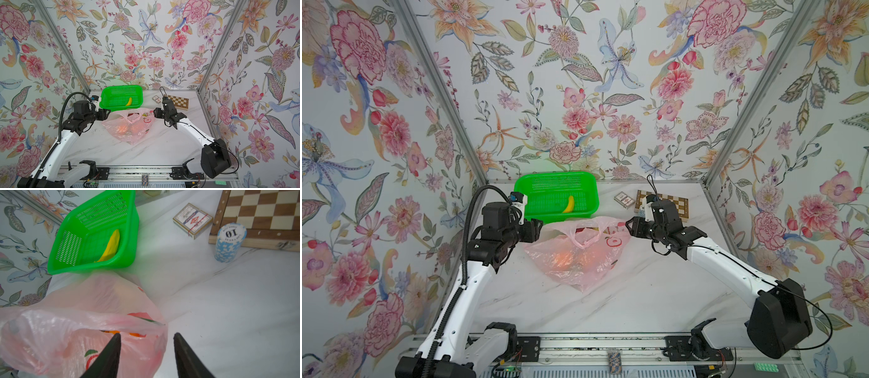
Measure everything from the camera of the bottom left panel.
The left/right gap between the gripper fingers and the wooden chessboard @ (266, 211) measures twenty-three centimetres to the right.
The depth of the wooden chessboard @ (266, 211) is twenty centimetres.
